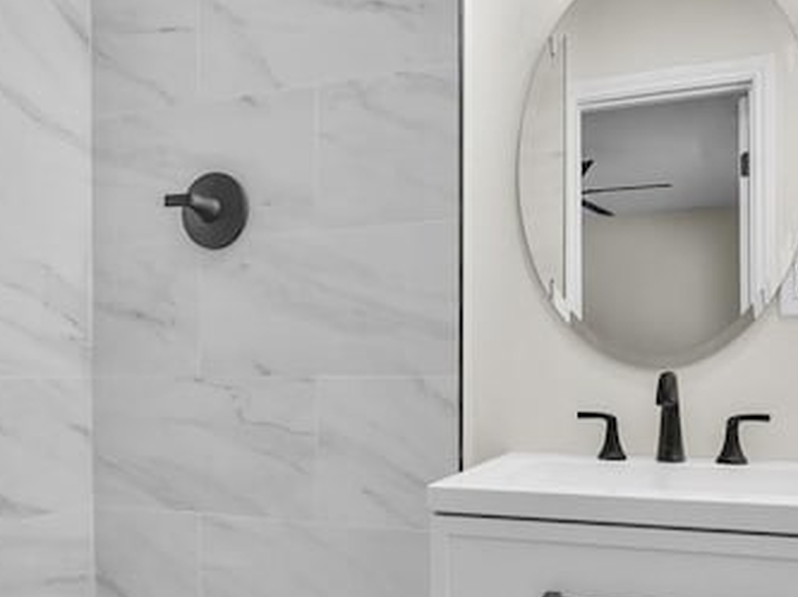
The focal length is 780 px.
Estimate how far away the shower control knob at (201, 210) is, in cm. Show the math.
Edge pixels: (181, 228), (245, 192)
Real size: about 15.4 cm
Apparent size = sqrt((245 - 181)^2 + (228 - 192)^2) = 73 px
Distance from the camera = focal length * real size / apparent size = 780 * 15.4 / 73 = 164.5 cm
